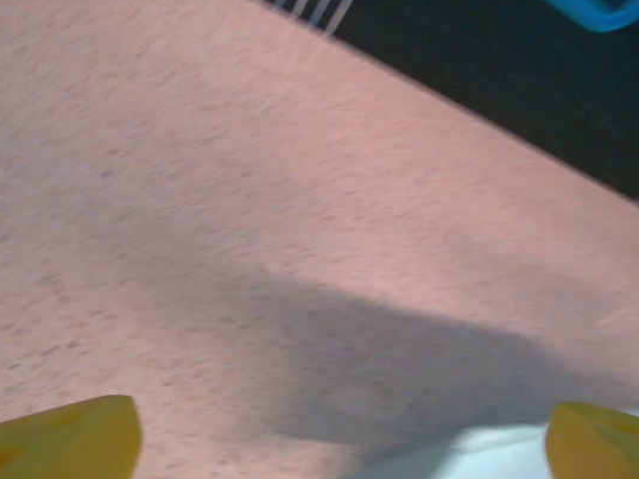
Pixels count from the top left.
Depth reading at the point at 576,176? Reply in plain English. Roughly 23.2 in.
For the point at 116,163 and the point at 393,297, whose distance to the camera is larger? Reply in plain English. The point at 393,297, it's more distant.
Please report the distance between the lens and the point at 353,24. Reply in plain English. The camera is 18.2 in from the point at 353,24.
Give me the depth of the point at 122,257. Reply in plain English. Depth: 10.9 in.
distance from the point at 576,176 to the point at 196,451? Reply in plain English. I get 22.2 in.
